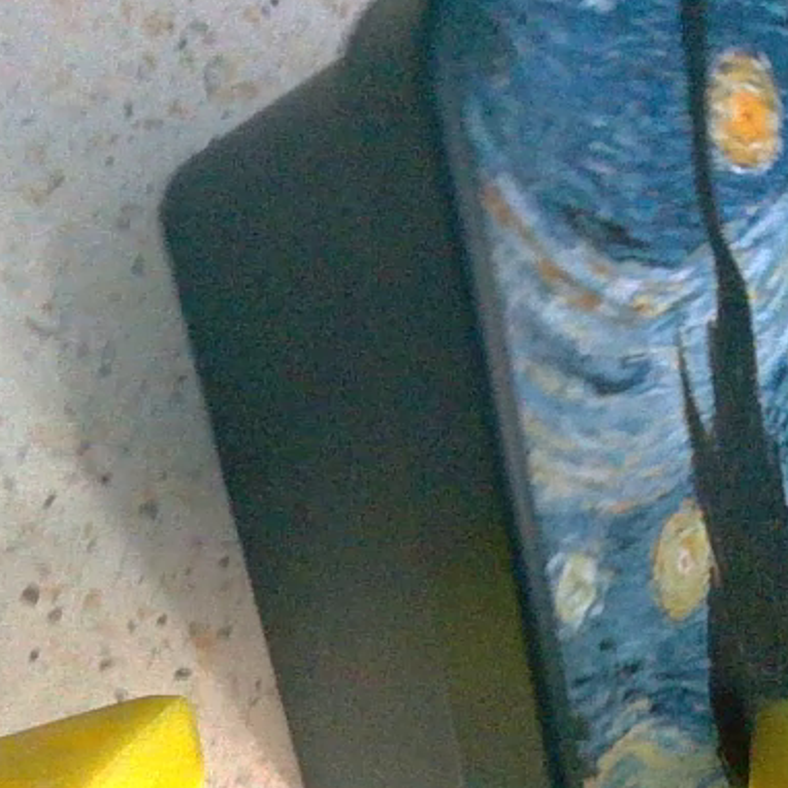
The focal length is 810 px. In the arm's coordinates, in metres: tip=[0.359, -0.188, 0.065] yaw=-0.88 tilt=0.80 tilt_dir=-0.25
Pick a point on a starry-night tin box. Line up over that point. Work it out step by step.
Starry-night tin box: at (654, 314)
Where the gripper would land: (470, 741)
Gap right in the picture ~ 0.004 m
Gap up in the picture ~ 0.047 m
Picture right, in the arm's axes = (cos(yaw), sin(yaw)) = (cos(-0.88), sin(-0.88)) = (0.637, -0.771)
Picture up, in the arm's axes = (-sin(yaw), cos(yaw)) = (0.771, 0.637)
Move = gap right * picture right + gap up * picture up = 0.004 * (0.637, -0.771) + 0.047 * (0.771, 0.637) = (0.039, 0.027) m
Target = tip + move = (0.359, -0.188) + (0.039, 0.027) = (0.398, -0.161) m
Length of the move = sqrt(0.039**2 + 0.027**2) = 0.047 m
Already lined up (within 0.02 m)? 0.047 >= 0.02, so no
